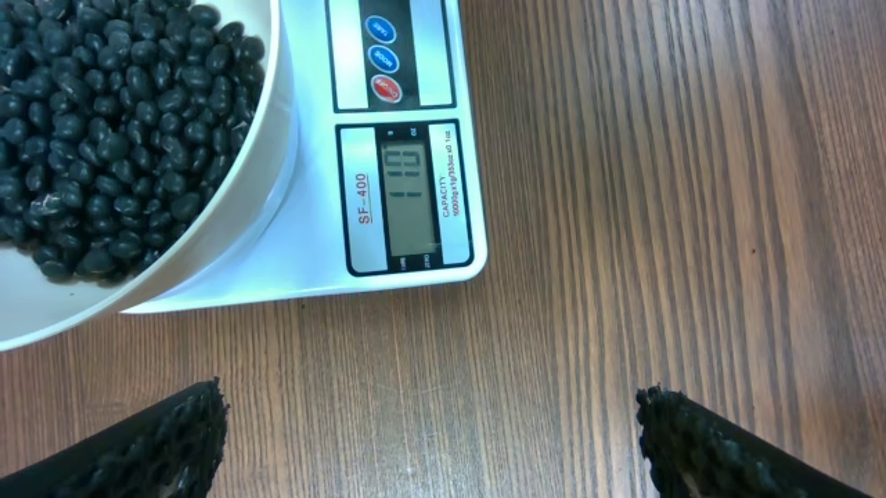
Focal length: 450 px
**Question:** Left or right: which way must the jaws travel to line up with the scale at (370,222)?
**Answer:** left

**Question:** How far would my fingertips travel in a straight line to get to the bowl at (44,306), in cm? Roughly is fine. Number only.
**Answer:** 15

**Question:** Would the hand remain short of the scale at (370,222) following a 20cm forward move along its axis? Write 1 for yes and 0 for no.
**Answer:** 0

